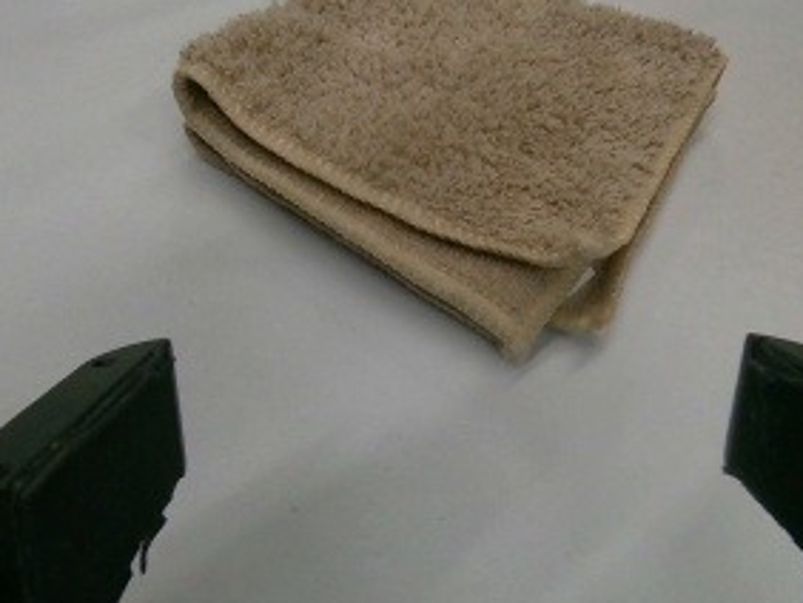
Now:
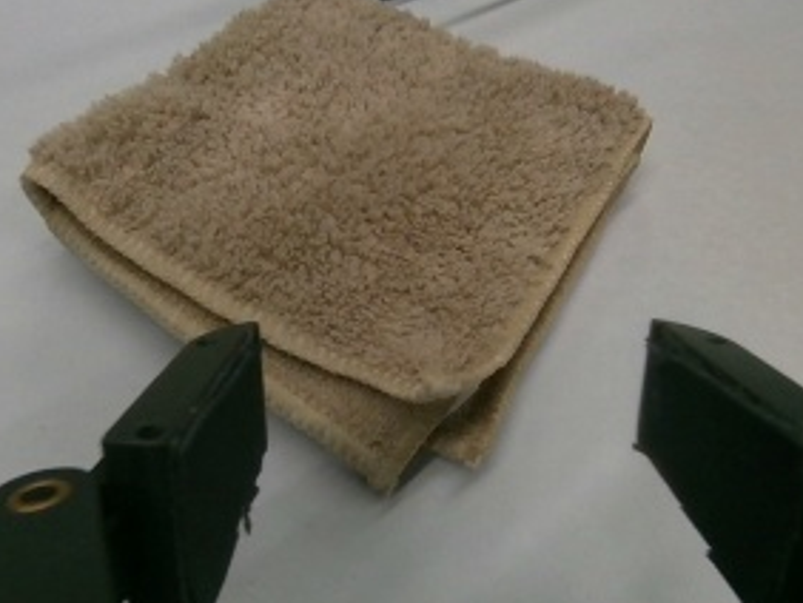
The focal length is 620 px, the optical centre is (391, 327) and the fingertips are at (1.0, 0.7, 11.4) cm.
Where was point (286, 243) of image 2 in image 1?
[415, 143]
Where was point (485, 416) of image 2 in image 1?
[602, 297]
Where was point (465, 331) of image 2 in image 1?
[588, 216]
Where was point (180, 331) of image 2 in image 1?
[322, 215]
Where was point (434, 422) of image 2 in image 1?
[561, 297]
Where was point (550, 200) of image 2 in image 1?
[645, 120]
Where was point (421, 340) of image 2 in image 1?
[546, 225]
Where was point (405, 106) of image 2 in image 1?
[504, 41]
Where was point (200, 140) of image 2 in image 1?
[324, 59]
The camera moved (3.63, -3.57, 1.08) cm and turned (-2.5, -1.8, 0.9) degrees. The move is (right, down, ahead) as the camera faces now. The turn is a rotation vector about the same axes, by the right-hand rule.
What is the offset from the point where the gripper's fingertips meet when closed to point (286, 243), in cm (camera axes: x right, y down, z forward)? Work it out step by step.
Same point in image 1: (415, 143)
Lens distortion: small
Without the rotation = (415, 143) rotated by (2.5, 1.8, -0.9) degrees = (432, 112)
Parallax in x = 432 - 286 = 146 px
Pixels from centre = 432 - 391 = 41 px
Depth = (focal length * move right - pixels from centre * move ahead) / parallax = (620 * 3.63 - 41 * 1.08) / 146 = (2250.6 - 44.28) / 146 = 2206.32 / 146 = 15.1 cm
Right of the camera = (x - centre x) * depth / focal length = (286 - 391) * 15.1 / 620 = -2.6 cm
Down from the camera = (y - centre y) * depth / focal length = (243 - 327) * 15.1 / 620 = -2.0 cm
From the fingertips = (right, down, depth) - fingertips = (-2.6, -2.0, 15.1) - (1.0, 0.7, 11.4) = (-3.6, -2.7, 3.7) cm
Is that point where the fingertips would close? no
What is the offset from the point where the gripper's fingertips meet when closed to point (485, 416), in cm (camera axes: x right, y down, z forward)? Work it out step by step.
Same point in image 1: (602, 297)
Lens distortion: small
Without the rotation = (602, 297) rotated by (2.5, 1.8, -0.9) degrees = (624, 266)
Parallax in y = 266 - 416 = -150 px
Pixels from centre = 266 - 327 = -61 px
Depth = (focal length * move down - pixels from centre * move ahead) / parallax = (620 * (-3.57) - (-61) * 1.08) / (-150) = (-2213.4 - (-65.88)) / (-150) = -2147.52 / (-150) = 14.3 cm
Right of the camera = (x - centre x) * depth / focal length = (485 - 391) * 14.3 / 620 = 2.2 cm
Down from the camera = (y - centre y) * depth / focal length = (416 - 327) * 14.3 / 620 = 2.1 cm
From the fingertips = (right, down, depth) - fingertips = (2.2, 2.1, 14.3) - (1.0, 0.7, 11.4) = (1.2, 1.4, 2.9) cm
Is that point where the fingertips would close? no
